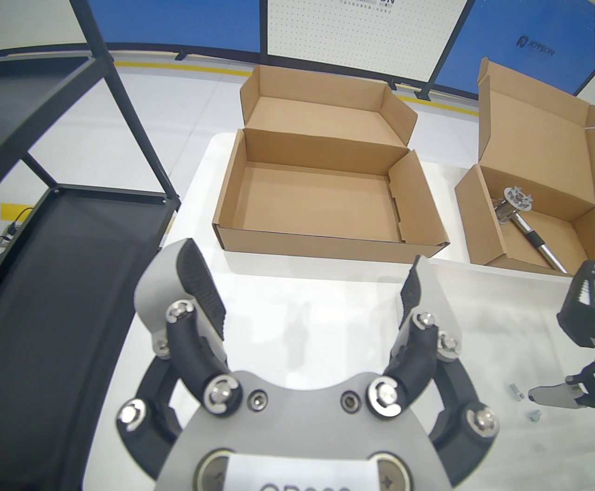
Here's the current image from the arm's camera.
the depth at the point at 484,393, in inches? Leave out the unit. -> 10.8
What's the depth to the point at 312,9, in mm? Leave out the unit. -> 1421
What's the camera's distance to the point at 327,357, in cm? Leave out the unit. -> 27.9
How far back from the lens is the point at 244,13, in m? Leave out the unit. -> 1.467
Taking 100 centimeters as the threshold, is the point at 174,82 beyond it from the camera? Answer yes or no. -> yes
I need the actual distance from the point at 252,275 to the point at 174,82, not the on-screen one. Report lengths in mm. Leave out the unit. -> 2021
